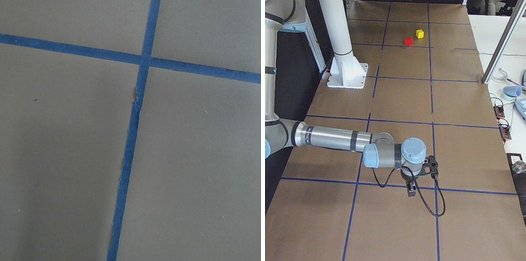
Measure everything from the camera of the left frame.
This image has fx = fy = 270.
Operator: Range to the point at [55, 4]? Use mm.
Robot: 293 millimetres.
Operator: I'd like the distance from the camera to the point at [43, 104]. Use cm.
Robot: 29.8 centimetres.
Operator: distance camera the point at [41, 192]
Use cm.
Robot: 30.1 centimetres.
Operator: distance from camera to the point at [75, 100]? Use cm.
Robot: 29.6 centimetres.
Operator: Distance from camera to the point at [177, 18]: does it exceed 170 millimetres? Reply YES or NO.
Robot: YES.
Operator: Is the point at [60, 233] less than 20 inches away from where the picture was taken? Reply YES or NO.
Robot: YES.
